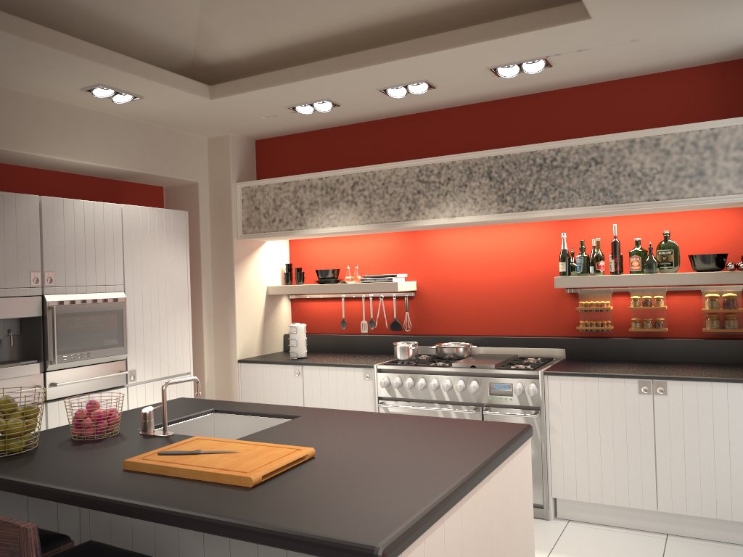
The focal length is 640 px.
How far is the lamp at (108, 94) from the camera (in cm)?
438.3
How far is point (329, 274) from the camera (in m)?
5.921
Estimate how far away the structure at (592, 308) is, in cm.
491.5
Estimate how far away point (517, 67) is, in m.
4.058
